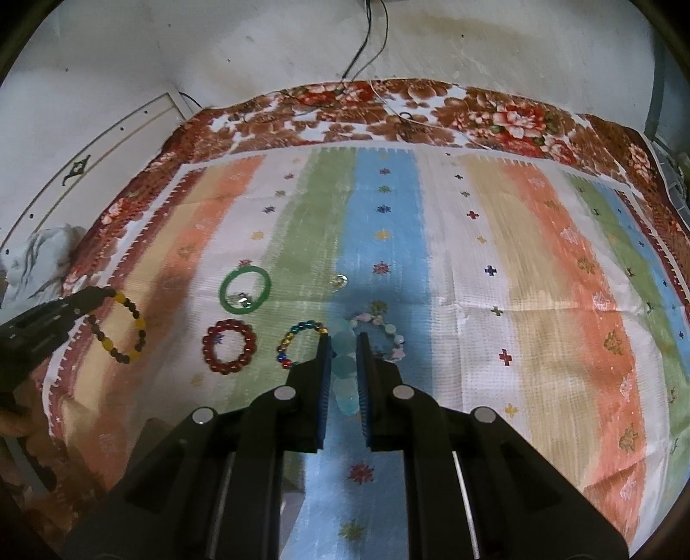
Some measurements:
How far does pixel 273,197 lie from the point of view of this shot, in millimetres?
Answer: 461 mm
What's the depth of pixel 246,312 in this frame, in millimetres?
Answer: 314 mm
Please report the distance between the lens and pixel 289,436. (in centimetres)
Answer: 6.4 cm
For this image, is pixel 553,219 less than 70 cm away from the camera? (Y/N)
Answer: Y
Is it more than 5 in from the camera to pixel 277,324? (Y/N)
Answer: Y
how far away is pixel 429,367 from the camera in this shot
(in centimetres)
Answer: 24.5 cm
